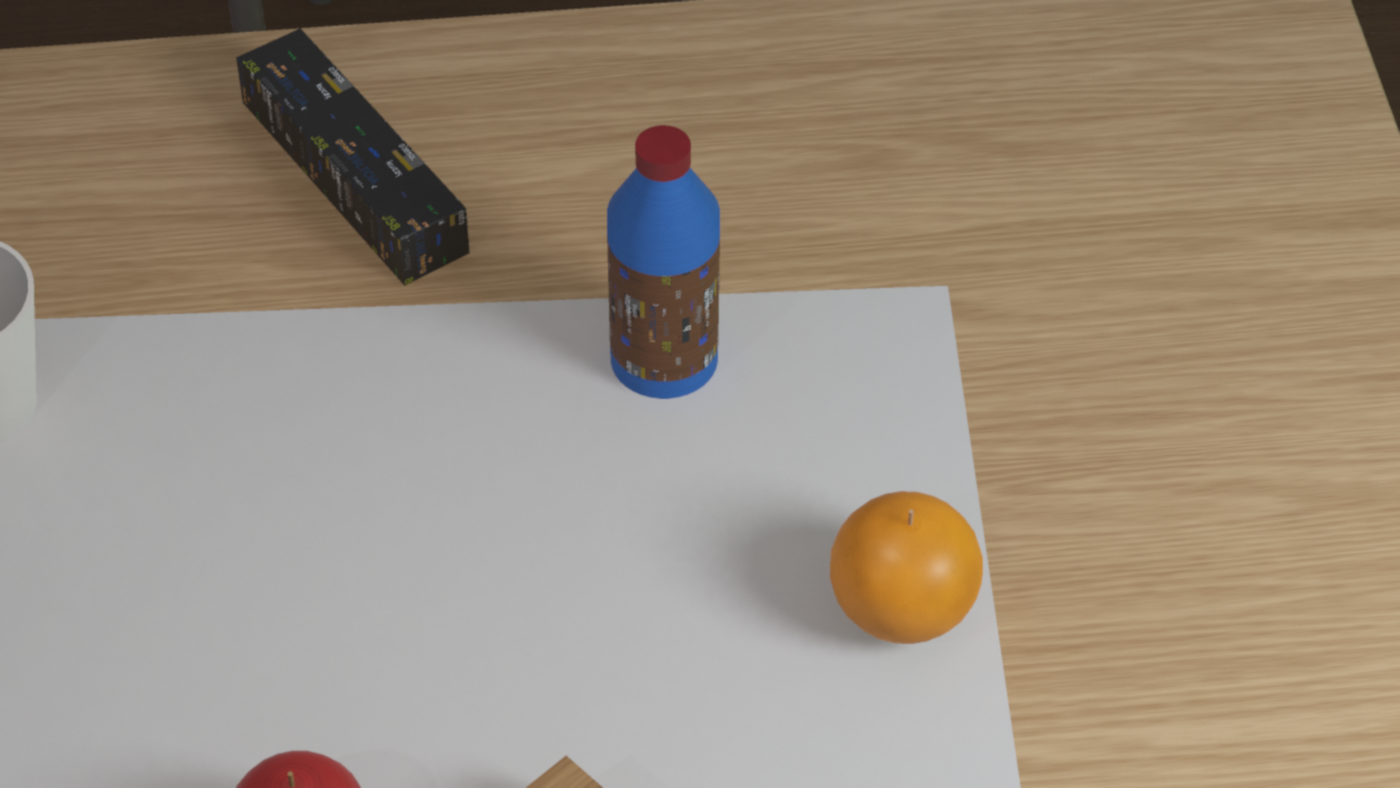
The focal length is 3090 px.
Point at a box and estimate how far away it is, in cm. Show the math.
Location: (354, 156)
Opposite edges: (317, 186), (388, 123)
Apparent size = √((388 − 317)² + (186 − 123)²) = 95 px
Real size ≈ 5.7 cm
Depth = focal length × real size ÷ apparent size = 3090 × 5.7 ÷ 95 = 185.4 cm
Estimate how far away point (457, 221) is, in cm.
180.7
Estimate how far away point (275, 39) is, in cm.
189.6
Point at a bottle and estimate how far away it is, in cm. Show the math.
Location: (663, 271)
Opposite edges: (608, 262), (719, 262)
Apparent size = 719 − 608 = 111 px
Real size ≈ 6.1 cm
Depth = focal length × real size ÷ apparent size = 3090 × 6.1 ÷ 111 = 169.8 cm
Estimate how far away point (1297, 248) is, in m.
1.841
